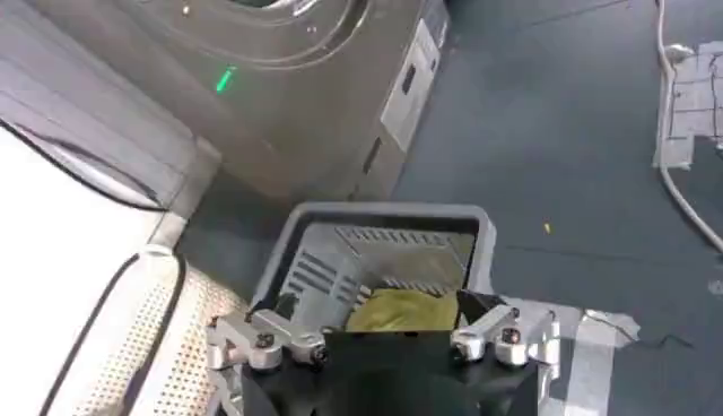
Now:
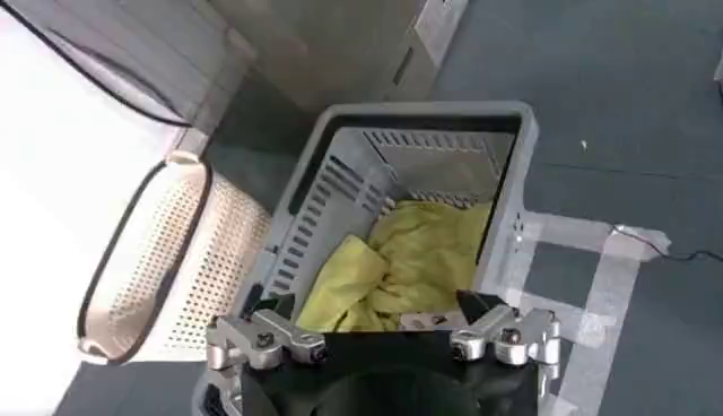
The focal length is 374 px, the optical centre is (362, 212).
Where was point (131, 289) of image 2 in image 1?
[96, 394]
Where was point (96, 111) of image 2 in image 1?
[71, 202]
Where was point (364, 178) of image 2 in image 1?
[337, 269]
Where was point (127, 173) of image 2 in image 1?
[100, 262]
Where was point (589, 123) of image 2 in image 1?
[549, 207]
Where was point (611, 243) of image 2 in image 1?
[583, 330]
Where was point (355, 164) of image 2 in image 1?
[327, 257]
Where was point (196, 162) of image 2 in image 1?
[168, 255]
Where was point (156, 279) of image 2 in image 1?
[124, 381]
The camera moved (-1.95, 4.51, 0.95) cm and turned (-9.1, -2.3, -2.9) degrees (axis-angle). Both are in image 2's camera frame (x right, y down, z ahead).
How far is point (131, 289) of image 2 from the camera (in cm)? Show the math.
Match in image 1: (96, 394)
Lens distortion: small
Corrected for the turn = (96, 394) rotated by (9.1, 2.3, 2.9) degrees = (126, 310)
Shift in y = 310 - 289 = 21 px
Pixels from centre = 310 - 212 = 98 px
Depth = (focal length × move down - pixels from centre × move ahead) / shift = (374 × 4.51 - 98 × 0.95) / 21 = (1686.74 - 93.1) / 21 = 1593.64 / 21 = 75.9 cm
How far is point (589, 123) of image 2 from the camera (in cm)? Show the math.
Match in image 1: (549, 207)
Lens distortion: small
Corrected for the turn = (549, 207) rotated by (9.1, 2.3, 2.9) degrees = (572, 156)
Shift in y = 156 - 123 = 33 px
Pixels from centre = 156 - 212 = -56 px
Depth = (focal length × move down - pixels from centre × move ahead) / shift = (374 × 4.51 - (-56) × 0.95) / 33 = (1686.74 - (-53.2)) / 33 = 1739.94 / 33 = 52.7 cm
